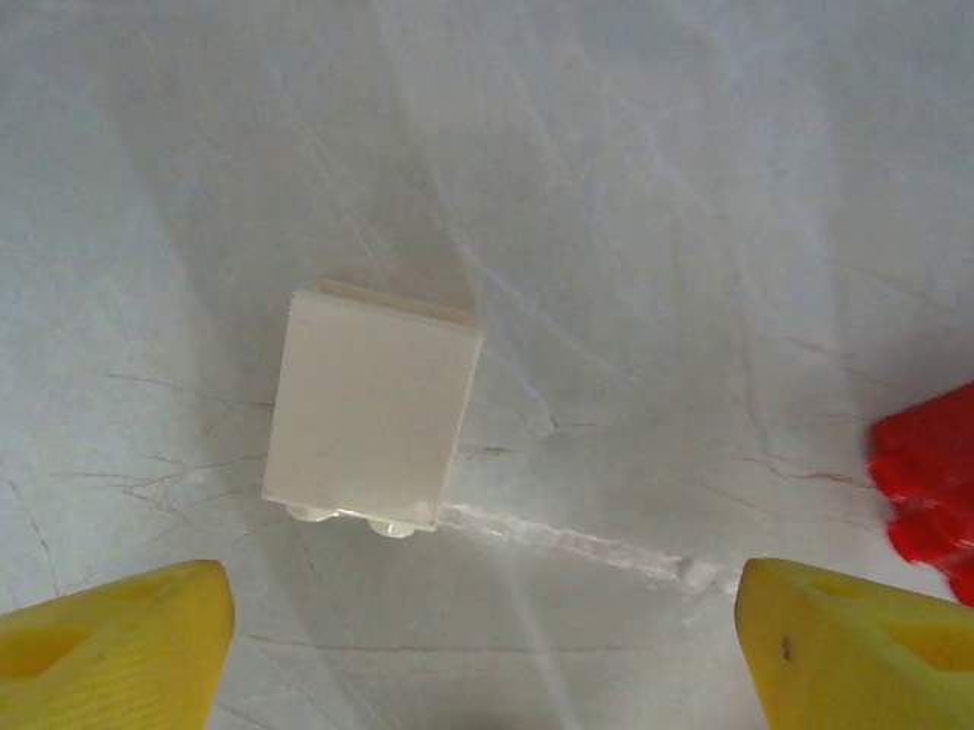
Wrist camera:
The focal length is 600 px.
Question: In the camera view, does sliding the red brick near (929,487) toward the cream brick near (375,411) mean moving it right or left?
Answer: left

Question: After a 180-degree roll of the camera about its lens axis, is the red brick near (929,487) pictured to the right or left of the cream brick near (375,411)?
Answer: left

